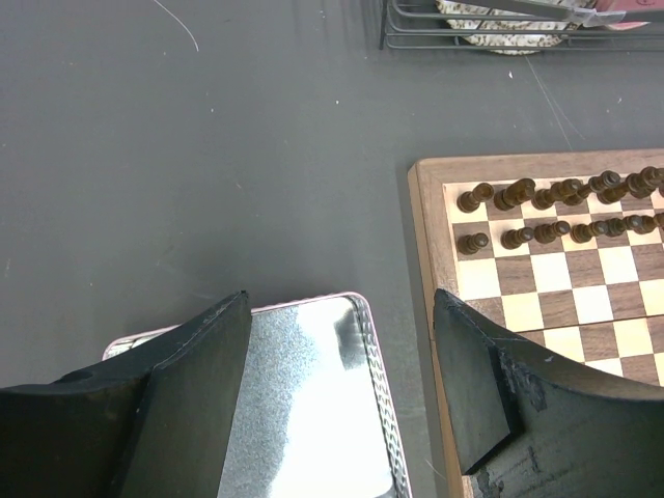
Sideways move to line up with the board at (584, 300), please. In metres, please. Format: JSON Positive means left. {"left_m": -0.195}
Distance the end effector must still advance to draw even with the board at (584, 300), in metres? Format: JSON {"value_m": 0.095}
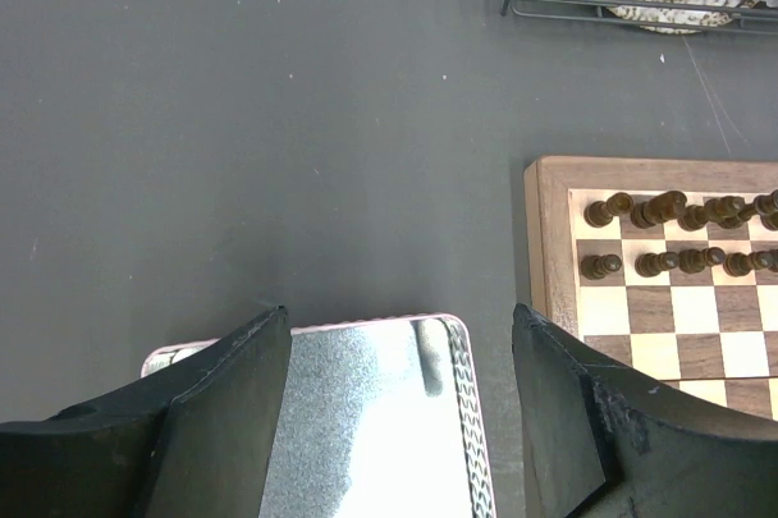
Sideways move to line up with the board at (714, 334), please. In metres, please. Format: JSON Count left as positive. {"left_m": -0.200}
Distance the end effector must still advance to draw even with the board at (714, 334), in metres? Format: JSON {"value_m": 0.084}
